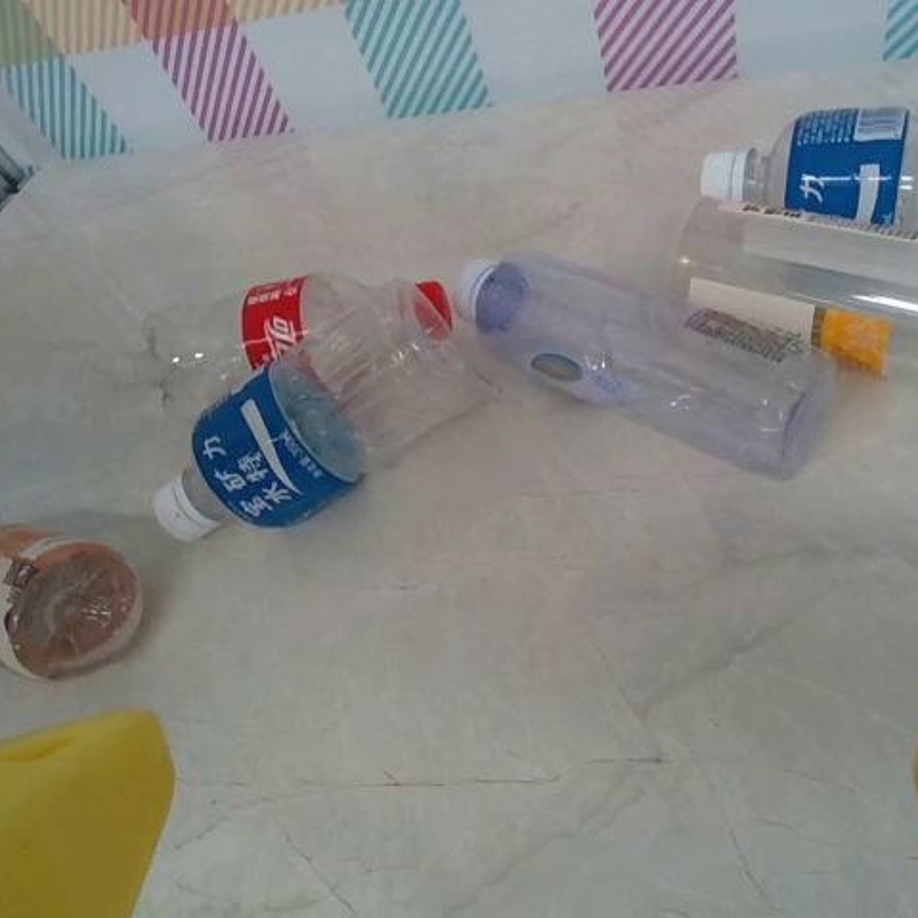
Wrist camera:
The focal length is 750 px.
Looking at this frame, how far are the fingertips from the orange-and-white-labelled bottle seen at (825, 287)? Answer: About 257 millimetres
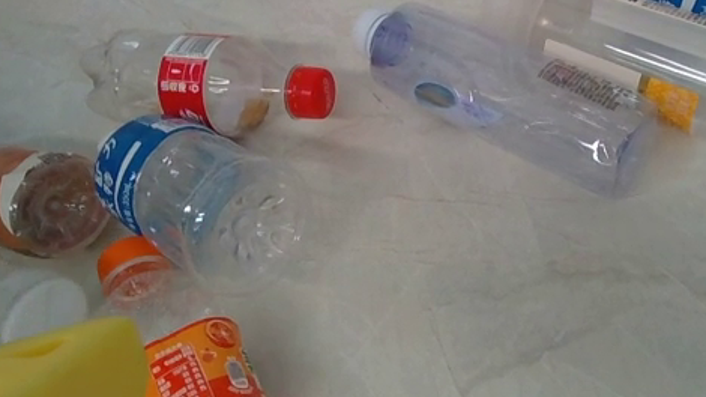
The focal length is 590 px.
Looking at this frame, how far are the fingertips from the white-label bottle seen at (652, 60)? Answer: About 237 millimetres
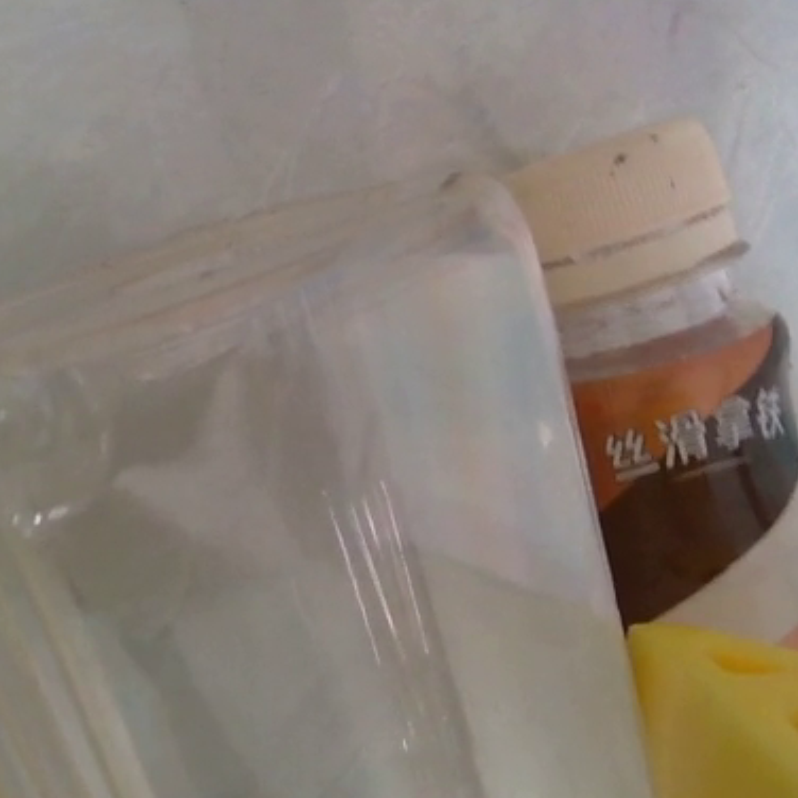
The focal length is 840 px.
Looking at this frame, how far are the fingertips from the brown-labelled cream-capped bottle seen at (692, 474)? Answer: About 50 millimetres
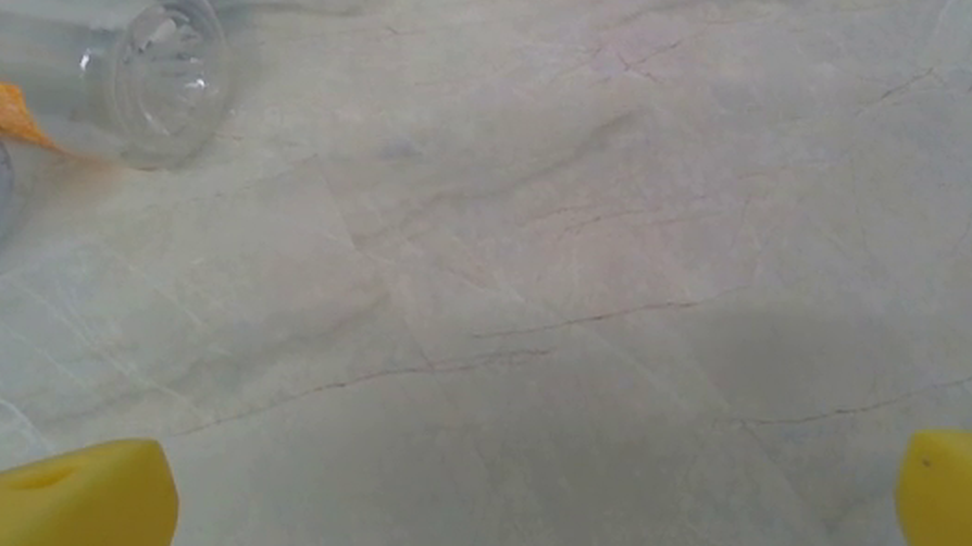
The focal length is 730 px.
Looking at this frame, how far are the fingertips from the orange label seen at (0, 108)? Answer: About 190 millimetres
